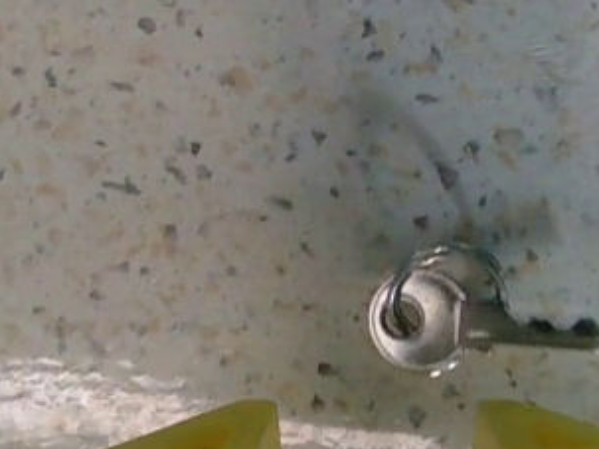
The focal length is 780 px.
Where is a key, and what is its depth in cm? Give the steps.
Location: (473, 321)
Edge pixels: (472, 248), (489, 347)
Size in pixels = √((489 − 472)² + (347 − 248)²) = 100 px
True size ≈ 1.4 cm
Distance = focal length × true size ÷ size in pixels = 780 × 1.4 ÷ 100 = 10.9 cm
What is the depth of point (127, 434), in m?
0.115
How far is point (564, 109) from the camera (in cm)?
9.9
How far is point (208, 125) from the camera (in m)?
0.105
